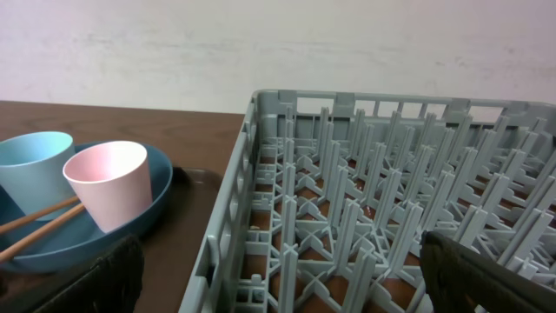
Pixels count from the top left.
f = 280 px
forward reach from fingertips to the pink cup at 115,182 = 15.1 cm
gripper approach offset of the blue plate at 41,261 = 10.4 cm
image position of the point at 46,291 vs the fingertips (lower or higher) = Lower
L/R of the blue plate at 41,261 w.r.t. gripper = Left
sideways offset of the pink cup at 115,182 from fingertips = 14.8 cm left
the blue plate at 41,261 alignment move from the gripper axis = 19.9 cm left; 10.8 cm down
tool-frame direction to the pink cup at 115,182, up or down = Down
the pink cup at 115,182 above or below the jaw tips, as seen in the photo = Above
